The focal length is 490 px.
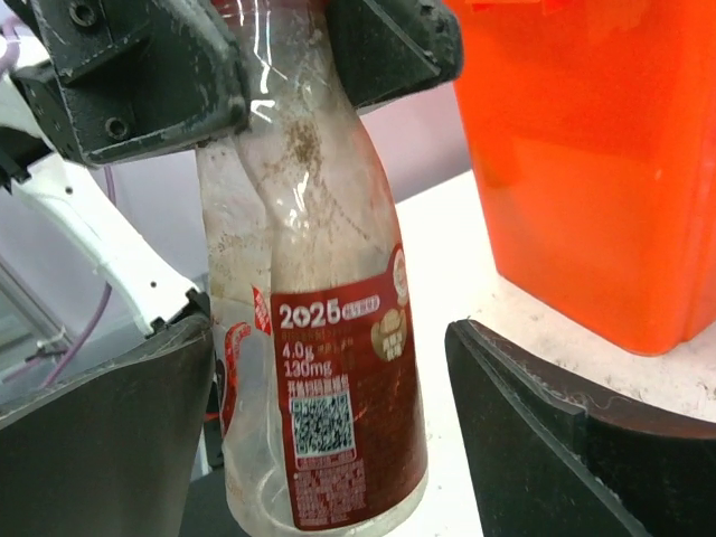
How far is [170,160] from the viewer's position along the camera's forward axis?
71.0 cm

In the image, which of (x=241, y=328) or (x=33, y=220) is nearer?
(x=241, y=328)

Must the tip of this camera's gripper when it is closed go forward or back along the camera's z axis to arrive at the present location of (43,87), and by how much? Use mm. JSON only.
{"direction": "forward", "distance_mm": 97}

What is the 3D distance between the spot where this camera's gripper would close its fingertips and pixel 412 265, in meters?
0.559

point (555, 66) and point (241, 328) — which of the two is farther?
point (555, 66)

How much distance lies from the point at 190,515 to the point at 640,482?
1.698 feet

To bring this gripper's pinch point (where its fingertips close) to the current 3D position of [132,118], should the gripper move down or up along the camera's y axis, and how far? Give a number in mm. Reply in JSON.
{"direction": "up", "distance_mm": 55}

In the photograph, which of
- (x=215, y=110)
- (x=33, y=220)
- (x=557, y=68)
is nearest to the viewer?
(x=215, y=110)

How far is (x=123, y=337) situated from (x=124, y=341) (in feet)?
0.035

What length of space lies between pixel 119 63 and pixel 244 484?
10.1 centimetres

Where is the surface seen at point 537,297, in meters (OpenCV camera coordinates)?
(0.212, 0.034, 0.583)

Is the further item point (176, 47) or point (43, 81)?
point (43, 81)

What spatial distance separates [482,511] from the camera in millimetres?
118

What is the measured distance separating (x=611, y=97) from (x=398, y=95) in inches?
11.89

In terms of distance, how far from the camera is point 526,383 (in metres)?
0.093

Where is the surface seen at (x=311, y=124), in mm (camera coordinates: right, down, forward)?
(-9, -29, 96)

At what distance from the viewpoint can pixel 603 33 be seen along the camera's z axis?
1.058 ft

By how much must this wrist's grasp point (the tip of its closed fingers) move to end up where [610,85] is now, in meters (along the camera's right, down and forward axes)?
(0.184, -0.145, 0.192)

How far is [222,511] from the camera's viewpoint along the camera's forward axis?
47.2cm

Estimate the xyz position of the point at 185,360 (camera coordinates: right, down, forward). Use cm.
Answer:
(-4.3, 2.3, 11.9)

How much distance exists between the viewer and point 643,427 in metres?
0.068

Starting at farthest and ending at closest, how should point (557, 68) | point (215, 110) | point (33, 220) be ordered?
point (33, 220)
point (557, 68)
point (215, 110)

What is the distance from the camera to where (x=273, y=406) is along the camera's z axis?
3.89 inches

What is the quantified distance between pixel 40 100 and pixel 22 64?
0.331ft

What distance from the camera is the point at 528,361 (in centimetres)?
10.6

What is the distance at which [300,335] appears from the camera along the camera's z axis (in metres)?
0.095

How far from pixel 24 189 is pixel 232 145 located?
0.451 meters
